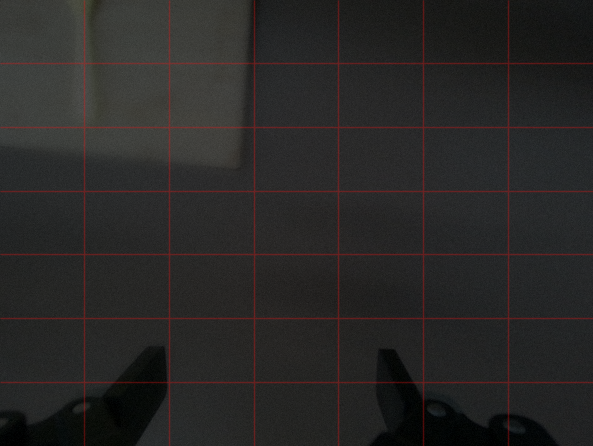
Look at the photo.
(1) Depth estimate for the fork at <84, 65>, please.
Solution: 358 millimetres
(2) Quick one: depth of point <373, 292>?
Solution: 431 millimetres
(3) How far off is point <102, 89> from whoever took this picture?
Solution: 367 millimetres
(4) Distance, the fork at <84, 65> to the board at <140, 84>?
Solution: 56 millimetres
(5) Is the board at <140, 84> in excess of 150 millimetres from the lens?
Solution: yes
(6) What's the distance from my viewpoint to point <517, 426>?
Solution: 93 millimetres
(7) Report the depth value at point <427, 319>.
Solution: 439 millimetres
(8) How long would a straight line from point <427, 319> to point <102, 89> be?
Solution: 448 millimetres
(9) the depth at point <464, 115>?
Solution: 389 millimetres
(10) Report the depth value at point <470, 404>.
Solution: 465 millimetres
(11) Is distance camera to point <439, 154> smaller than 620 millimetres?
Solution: yes
